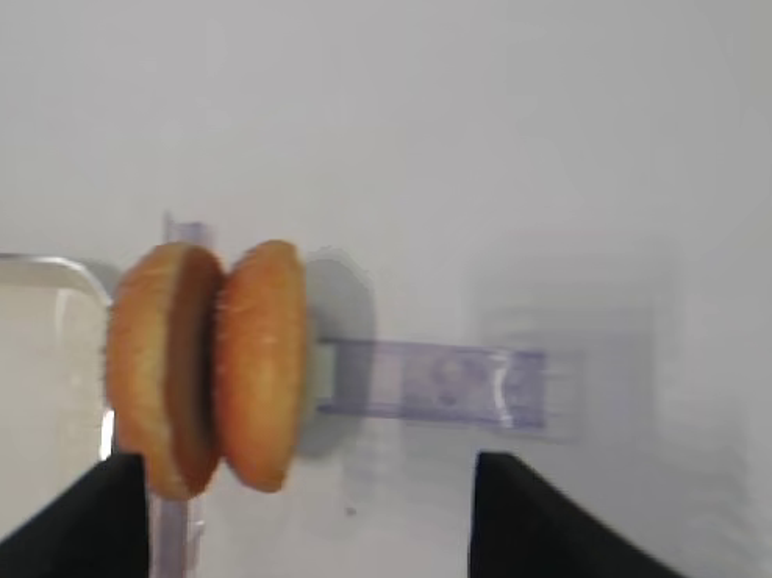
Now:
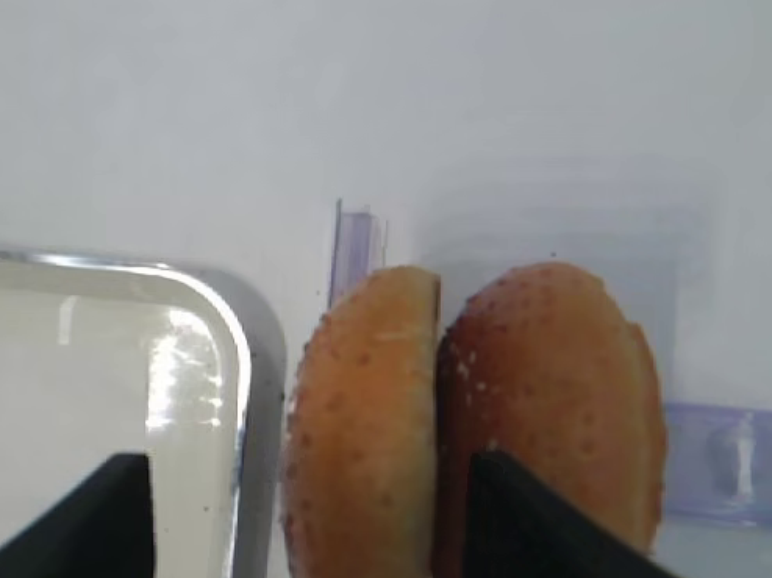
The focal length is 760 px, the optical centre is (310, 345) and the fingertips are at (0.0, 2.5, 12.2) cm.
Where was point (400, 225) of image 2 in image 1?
[222, 231]
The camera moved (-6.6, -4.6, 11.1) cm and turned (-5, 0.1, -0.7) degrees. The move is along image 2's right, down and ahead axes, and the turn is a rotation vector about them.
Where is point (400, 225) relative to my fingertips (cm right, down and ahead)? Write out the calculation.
Same point in image 1: (222, 231)
Lens distortion: small
With the camera's turn undone = (222, 231) rotated by (5, -0.1, 0.7) degrees = (221, 161)
Disparity in x = 221 - 400 = -179 px
Pixels from centre = 221 - 310 = -89 px
Depth = (focal length * move right - pixels from centre * move ahead) / disparity = (760 * (-6.6) - (-89) * 11.1) / (-179) = (-5016 - (-987.9)) / (-179) = -4028.1 / (-179) = 22.5 cm
Right of the camera = (x - centre x) * depth / focal length = (400 - 310) * 22.5 / 760 = 2.7 cm
Down from the camera = (y - centre y) * depth / focal length = (225 - 345) * 22.5 / 760 = -3.6 cm
Offset = (right, down, depth) - fingertips = (2.7, -3.6, 22.5) - (0.0, 2.5, 12.2) = (2.7, -6.1, 10.3) cm
Between the fingers? no
